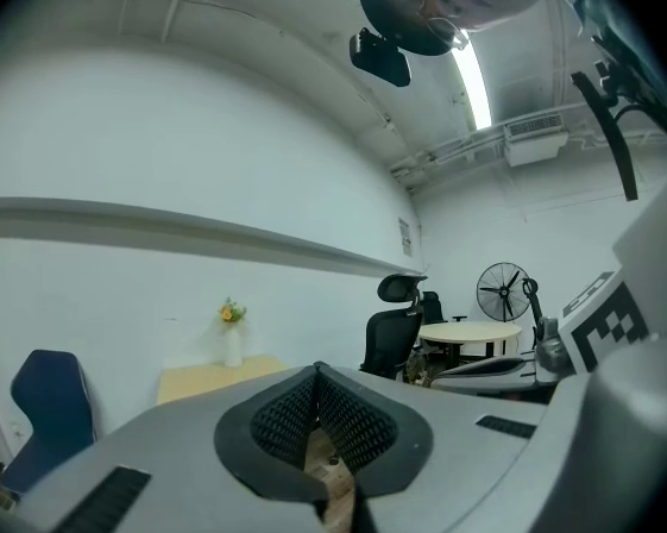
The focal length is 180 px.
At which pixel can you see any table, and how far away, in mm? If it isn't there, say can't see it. (214, 381), 591 mm
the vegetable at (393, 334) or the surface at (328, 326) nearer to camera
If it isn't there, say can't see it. can't see it
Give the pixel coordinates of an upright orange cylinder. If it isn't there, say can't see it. can't see it
